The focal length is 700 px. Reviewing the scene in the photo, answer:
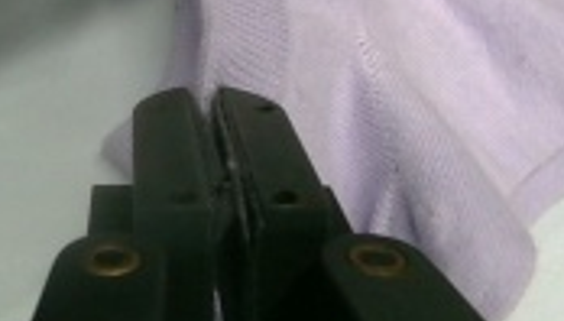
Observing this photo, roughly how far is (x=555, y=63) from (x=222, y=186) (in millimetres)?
97

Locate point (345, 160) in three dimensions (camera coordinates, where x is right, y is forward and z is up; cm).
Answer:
(0.9, 11.5, 0.0)

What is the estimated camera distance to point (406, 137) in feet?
0.38

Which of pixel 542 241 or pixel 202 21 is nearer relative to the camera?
pixel 202 21

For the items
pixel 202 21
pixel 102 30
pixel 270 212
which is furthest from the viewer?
pixel 102 30

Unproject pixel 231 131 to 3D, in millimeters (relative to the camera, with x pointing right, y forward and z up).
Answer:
(-6, 89, 4)

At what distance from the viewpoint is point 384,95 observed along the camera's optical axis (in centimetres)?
11.7

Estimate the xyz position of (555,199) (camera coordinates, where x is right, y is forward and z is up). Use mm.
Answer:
(54, 157, -7)

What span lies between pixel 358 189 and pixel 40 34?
2.49 inches

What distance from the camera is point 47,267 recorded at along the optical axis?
0.11 meters

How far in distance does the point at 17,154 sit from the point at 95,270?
61 mm

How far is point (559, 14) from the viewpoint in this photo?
0.16 m

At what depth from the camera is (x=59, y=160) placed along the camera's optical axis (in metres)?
0.12

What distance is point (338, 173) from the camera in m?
0.12

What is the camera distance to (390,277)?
71 millimetres

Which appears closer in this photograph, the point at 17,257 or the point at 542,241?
the point at 17,257

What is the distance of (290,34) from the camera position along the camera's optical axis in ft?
0.36

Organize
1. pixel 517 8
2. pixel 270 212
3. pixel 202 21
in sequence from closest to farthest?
pixel 270 212 → pixel 202 21 → pixel 517 8

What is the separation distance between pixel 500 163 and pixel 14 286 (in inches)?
3.65

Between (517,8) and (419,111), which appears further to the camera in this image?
(517,8)

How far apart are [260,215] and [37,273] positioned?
56 millimetres

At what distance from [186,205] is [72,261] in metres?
0.01

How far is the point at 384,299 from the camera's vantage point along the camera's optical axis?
0.221ft
